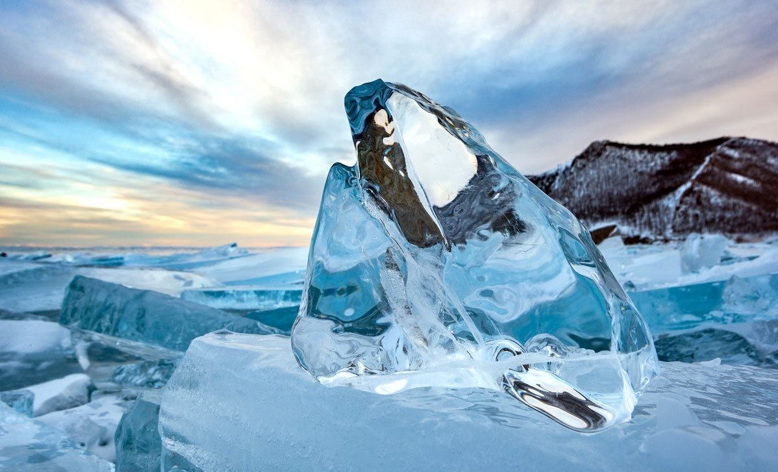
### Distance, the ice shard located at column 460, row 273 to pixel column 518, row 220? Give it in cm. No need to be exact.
Around 9 cm, point to point.

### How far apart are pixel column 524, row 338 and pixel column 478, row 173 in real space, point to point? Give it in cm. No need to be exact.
~20 cm

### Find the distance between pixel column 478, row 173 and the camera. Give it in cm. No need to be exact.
58 cm from the camera.

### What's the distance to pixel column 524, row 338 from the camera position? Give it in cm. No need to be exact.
Depth: 57 cm.

